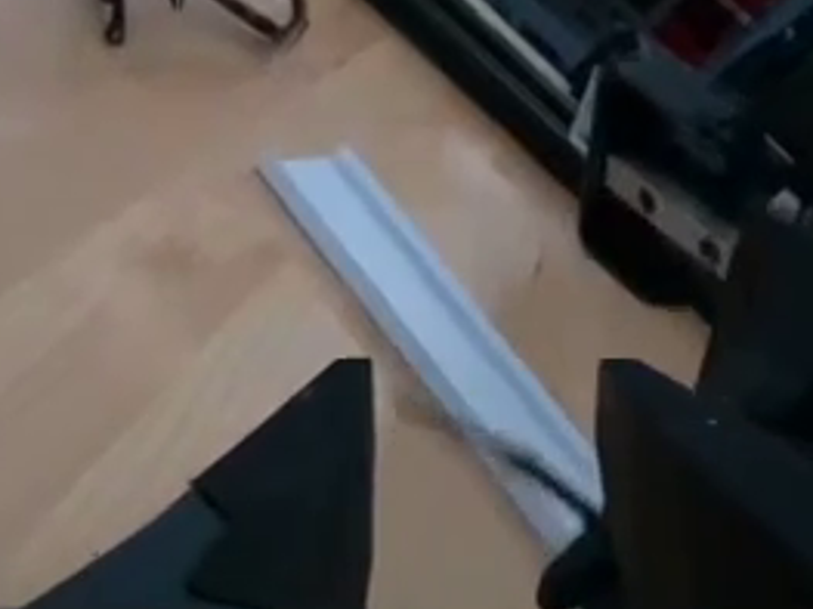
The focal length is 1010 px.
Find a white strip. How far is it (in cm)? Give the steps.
Position in the image: (372, 242)
Edge pixels: (308, 158), (547, 469)
Span in the image = √((547 − 308)² + (469 − 158)²) = 392 px
True span ≈ 14.3 cm
Distance from the camera = focal length × true span ÷ span in the image = 1010 × 14.3 ÷ 392 = 36.8 cm
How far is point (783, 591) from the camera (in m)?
0.067
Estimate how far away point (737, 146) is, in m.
0.221
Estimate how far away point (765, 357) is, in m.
0.178
